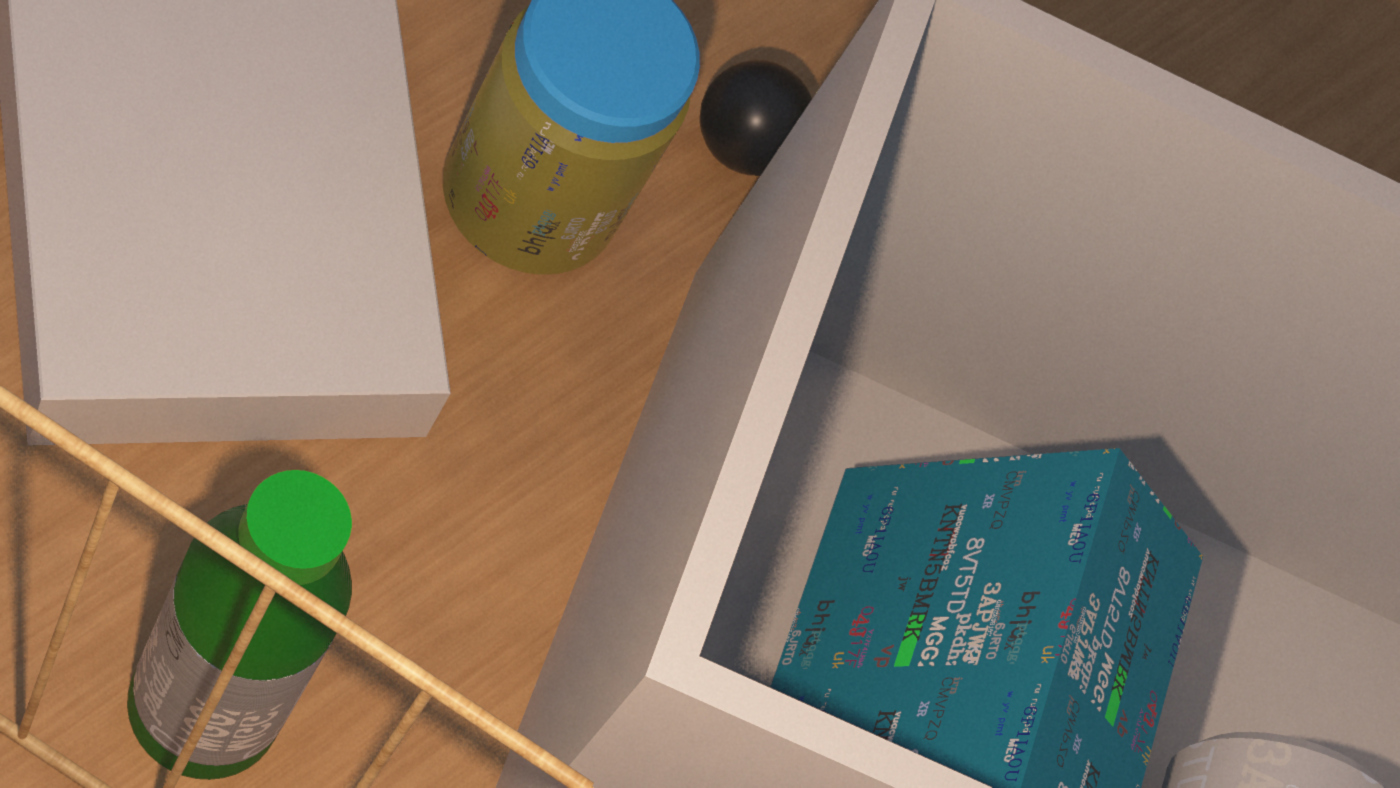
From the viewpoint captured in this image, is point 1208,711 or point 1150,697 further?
point 1208,711

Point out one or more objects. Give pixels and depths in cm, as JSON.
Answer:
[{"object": "ball", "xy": [751, 113], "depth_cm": 113.1}]

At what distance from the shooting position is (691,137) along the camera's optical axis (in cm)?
116.5

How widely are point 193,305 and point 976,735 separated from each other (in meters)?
0.294

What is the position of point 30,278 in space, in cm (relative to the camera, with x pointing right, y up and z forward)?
(-21.9, 3.8, 101.9)

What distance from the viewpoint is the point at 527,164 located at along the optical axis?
3.457 feet

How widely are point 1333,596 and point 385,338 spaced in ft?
1.224

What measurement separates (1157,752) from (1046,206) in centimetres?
21.6

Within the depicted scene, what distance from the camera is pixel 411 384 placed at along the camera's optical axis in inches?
41.07

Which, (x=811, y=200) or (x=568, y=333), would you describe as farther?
(x=568, y=333)

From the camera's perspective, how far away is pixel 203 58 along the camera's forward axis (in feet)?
3.515

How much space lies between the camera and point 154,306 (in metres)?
1.026

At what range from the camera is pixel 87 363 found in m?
1.010

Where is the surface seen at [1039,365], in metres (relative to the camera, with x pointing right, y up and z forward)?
(0.120, 0.010, 1.099)

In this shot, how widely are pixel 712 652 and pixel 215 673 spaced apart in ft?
0.695

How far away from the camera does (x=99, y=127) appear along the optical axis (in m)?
1.048

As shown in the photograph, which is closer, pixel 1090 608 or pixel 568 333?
pixel 1090 608

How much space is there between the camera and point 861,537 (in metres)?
1.051
